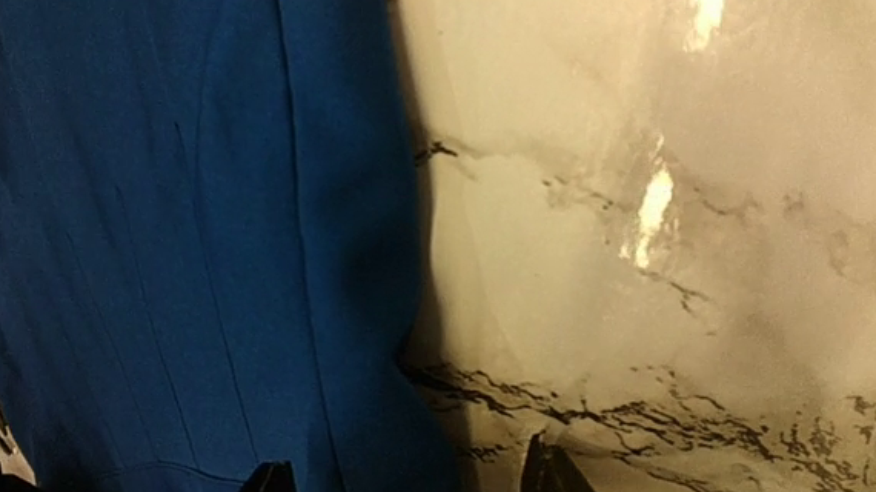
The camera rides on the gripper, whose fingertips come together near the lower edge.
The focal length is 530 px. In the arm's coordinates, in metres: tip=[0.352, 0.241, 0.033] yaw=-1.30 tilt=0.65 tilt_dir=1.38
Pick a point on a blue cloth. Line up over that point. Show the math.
Blue cloth: at (159, 126)
Where the gripper would land: (443, 441)
Gap right in the picture ≈ -0.102 m
Gap up in the picture ≈ 0.070 m
Picture right, in the arm's axes = (cos(yaw), sin(yaw)) = (cos(-1.30), sin(-1.30)) = (0.267, -0.964)
Picture up, in the arm's axes = (-sin(yaw), cos(yaw)) = (0.964, 0.267)
Move = gap right · picture right + gap up · picture up = -0.102 · (0.267, -0.964) + 0.070 · (0.964, 0.267) = (0.040, 0.117) m
Goal = tip + move = (0.352, 0.241) + (0.040, 0.117) = (0.392, 0.358) m
Distance to move = √(0.040² + 0.117²) = 0.124 m
Lined up already (within 0.02 m)? 0.124 ≥ 0.02, so no
